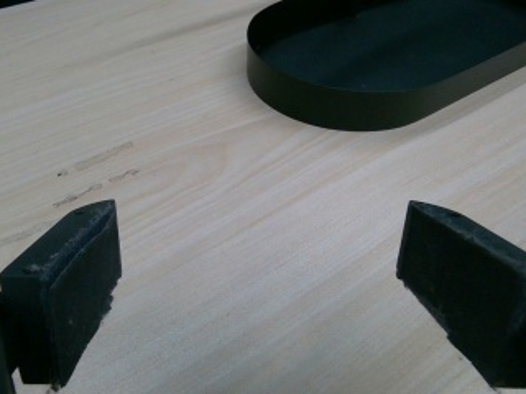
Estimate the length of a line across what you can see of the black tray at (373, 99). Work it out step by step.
Actual size: about 21.9 cm
Opposite edges: (247, 65), (523, 65)
Size in the image = 523 - 247 = 276 px
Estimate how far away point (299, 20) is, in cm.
32.5
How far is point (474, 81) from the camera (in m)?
0.26
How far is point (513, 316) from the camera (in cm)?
6.6
